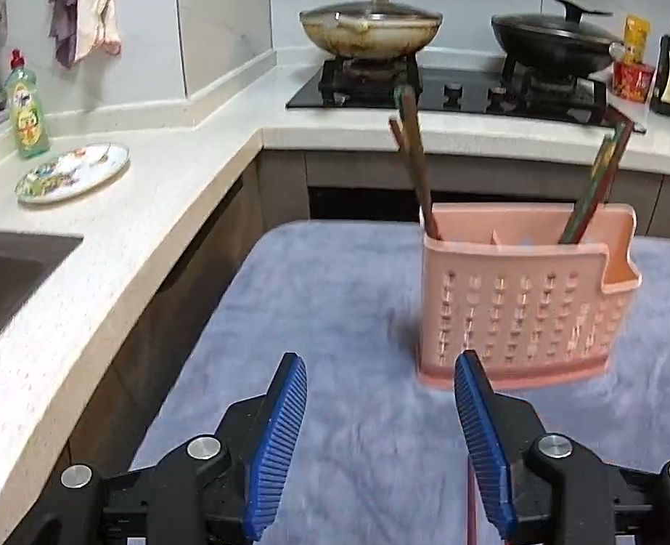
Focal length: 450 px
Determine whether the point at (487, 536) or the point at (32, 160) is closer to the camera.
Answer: point at (487, 536)
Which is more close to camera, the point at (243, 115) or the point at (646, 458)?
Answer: point at (646, 458)
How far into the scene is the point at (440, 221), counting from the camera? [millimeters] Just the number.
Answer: 347
